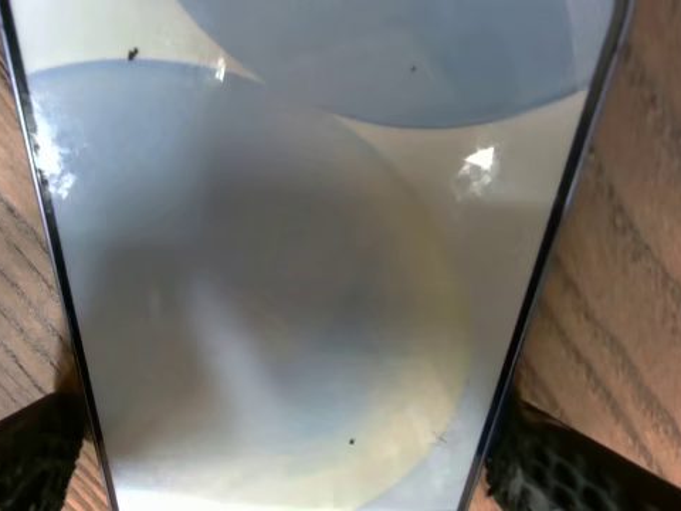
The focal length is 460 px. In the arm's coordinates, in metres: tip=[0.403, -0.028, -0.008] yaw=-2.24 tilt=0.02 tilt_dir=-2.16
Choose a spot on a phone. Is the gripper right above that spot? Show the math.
Phone: at (305, 155)
Going straight down, the gripper lands at: (284, 419)
Error right in the picture ~ 0.003 m
Error up in the picture ~ 0.056 m
Picture right, in the arm's axes = (cos(yaw), sin(yaw)) = (cos(-2.24), sin(-2.24)) = (-0.620, -0.784)
Picture up, in the arm's axes = (-sin(yaw), cos(yaw)) = (0.784, -0.620)
Move = error right * picture right + error up * picture up = 0.003 * (-0.620, -0.784) + 0.056 * (0.784, -0.620) = (0.042, -0.037) m
New position = tip + move = (0.403, -0.028) + (0.042, -0.037) = (0.445, -0.065) m
Length of the move = sqrt(0.042**2 + (-0.037)**2) = 0.056 m
Lined up (within 0.02 m)? 0.056 >= 0.02, so no
